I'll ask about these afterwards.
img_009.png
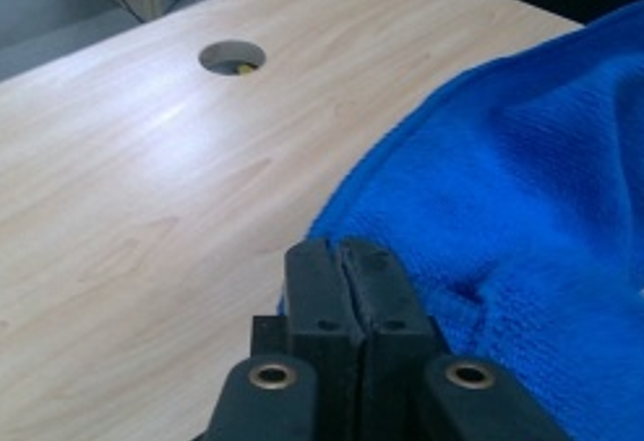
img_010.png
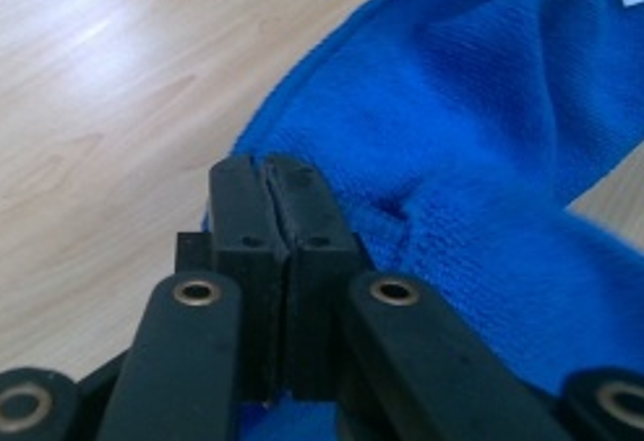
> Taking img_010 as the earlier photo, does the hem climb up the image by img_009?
no
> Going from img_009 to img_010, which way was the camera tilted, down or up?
down
